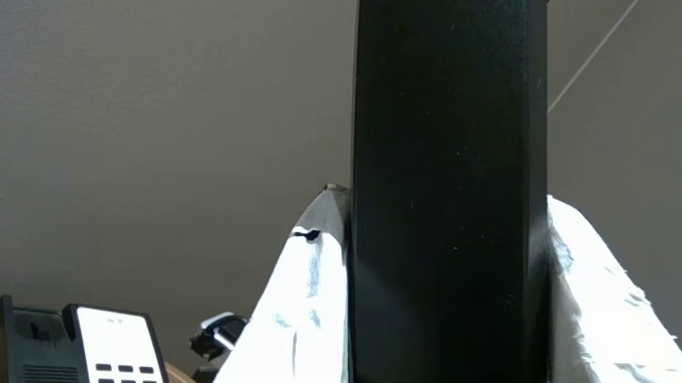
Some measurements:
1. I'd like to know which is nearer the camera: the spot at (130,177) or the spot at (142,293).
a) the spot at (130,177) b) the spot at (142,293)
a)
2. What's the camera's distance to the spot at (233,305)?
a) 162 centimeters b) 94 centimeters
b)
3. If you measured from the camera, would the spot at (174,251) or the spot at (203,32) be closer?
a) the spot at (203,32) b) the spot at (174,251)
a)
